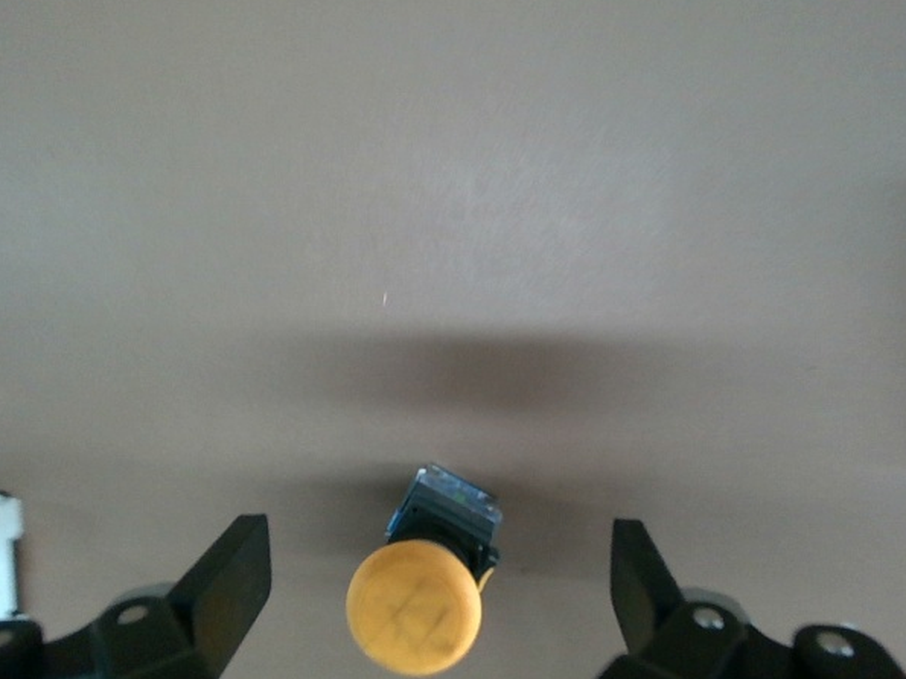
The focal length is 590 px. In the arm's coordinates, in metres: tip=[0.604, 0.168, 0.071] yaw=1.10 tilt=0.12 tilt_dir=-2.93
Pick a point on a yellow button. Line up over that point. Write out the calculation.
Yellow button: pixel (417, 609)
Spot straight below the gripper: (470, 463)
Offset right in the picture ~ -0.007 m
Offset up in the picture ~ -0.018 m
Picture right, in the arm's axes = (cos(yaw), sin(yaw)) = (cos(1.10), sin(1.10)) = (0.454, 0.891)
Picture up, in the arm's axes = (-sin(yaw), cos(yaw)) = (-0.891, 0.454)
Move = offset right * picture right + offset up * picture up = -0.007 * (0.454, 0.891) + (-0.018) * (-0.891, 0.454) = (0.013, -0.014) m
Target = tip + move = (0.604, 0.168) + (0.013, -0.014) = (0.617, 0.154) m
Length of the move = sqrt(0.013**2 + (-0.014)**2) = 0.019 m
Already lined up (within 0.02 m)? 0.019 < 0.02, so yes
